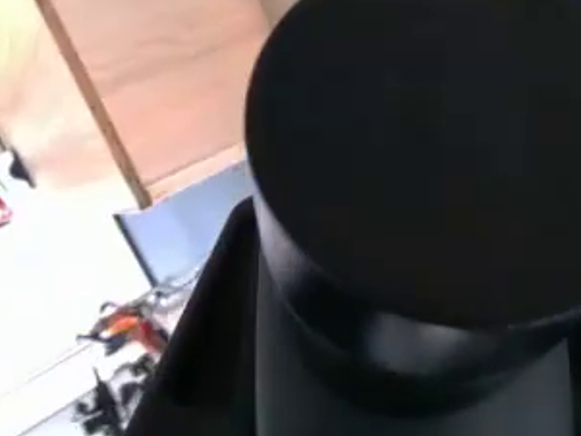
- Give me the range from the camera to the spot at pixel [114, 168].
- 29.1 in.
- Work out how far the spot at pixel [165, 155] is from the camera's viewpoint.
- 29.1 in.
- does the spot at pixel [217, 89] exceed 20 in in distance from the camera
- Yes.
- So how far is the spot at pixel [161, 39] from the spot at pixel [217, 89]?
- 3.4 in.
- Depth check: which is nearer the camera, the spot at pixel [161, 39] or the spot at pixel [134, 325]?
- The spot at pixel [161, 39].
